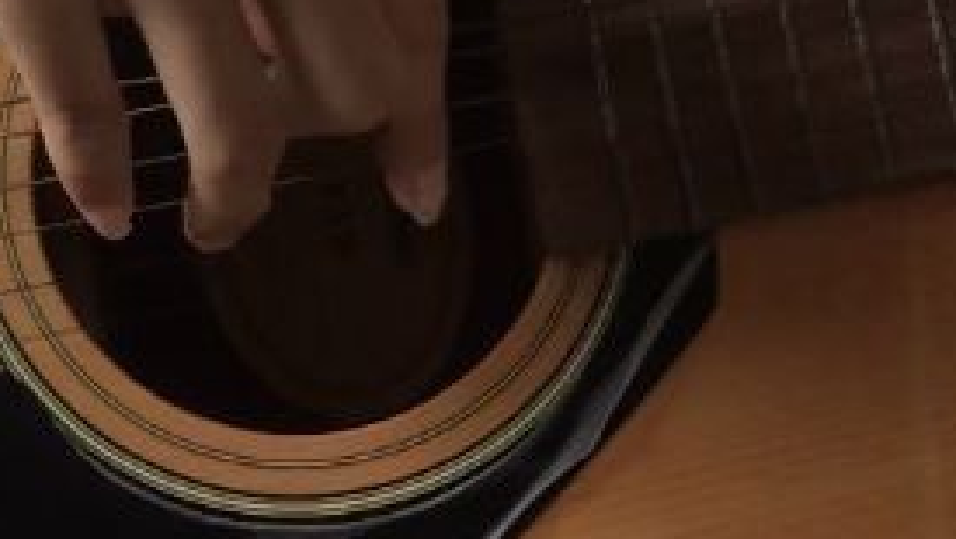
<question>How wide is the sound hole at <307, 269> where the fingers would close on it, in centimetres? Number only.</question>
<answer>9.6</answer>
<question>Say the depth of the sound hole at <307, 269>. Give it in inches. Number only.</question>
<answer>28.1</answer>
